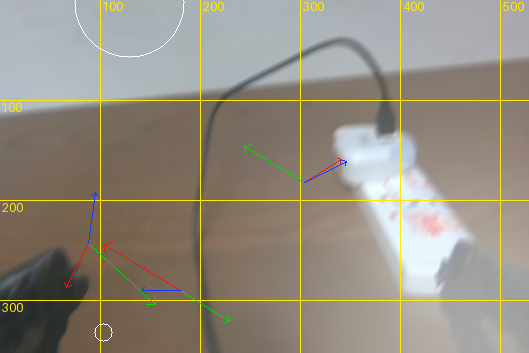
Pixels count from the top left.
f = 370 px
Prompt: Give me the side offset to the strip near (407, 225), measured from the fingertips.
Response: 4.8 inches right

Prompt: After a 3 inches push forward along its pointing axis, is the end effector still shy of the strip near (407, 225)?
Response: Yes

